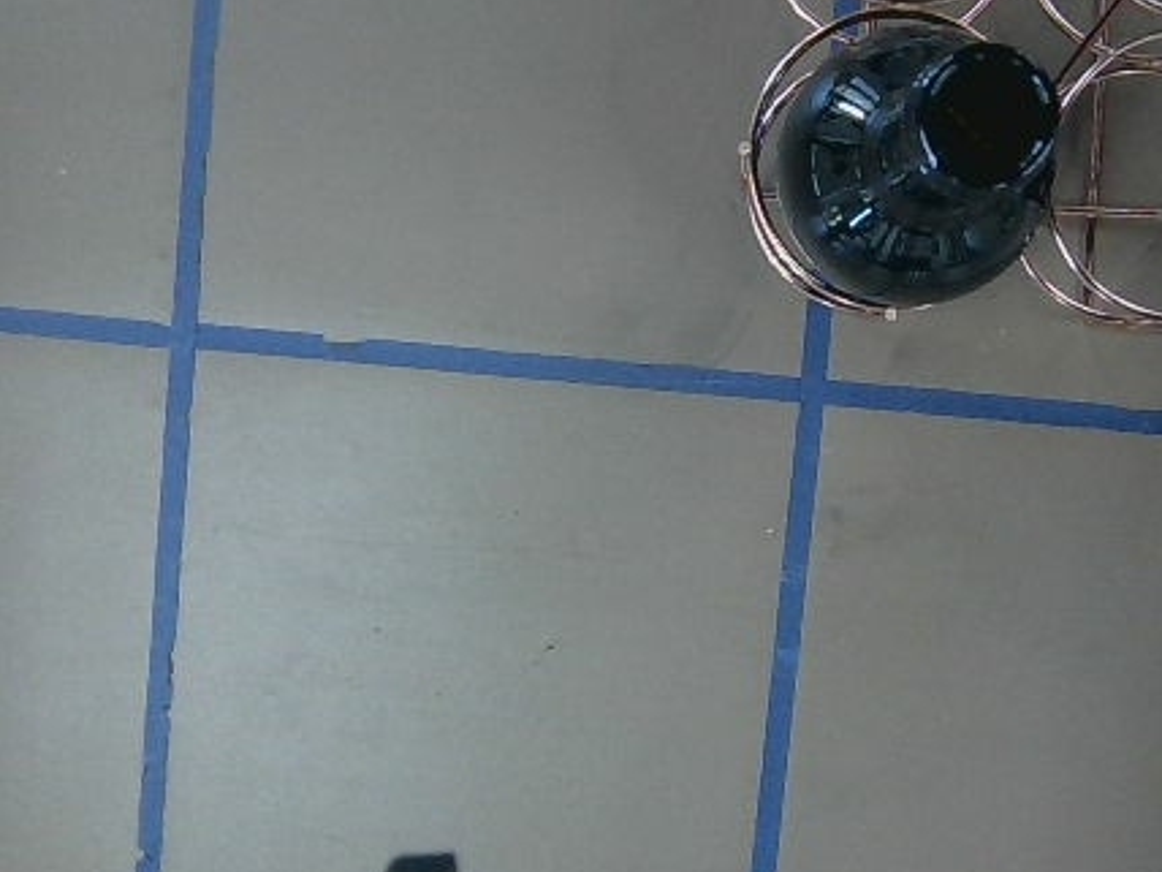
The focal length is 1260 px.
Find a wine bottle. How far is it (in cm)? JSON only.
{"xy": [919, 139], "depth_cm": 22.7}
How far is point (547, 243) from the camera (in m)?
0.482
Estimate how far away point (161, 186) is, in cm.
48.4
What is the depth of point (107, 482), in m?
0.492
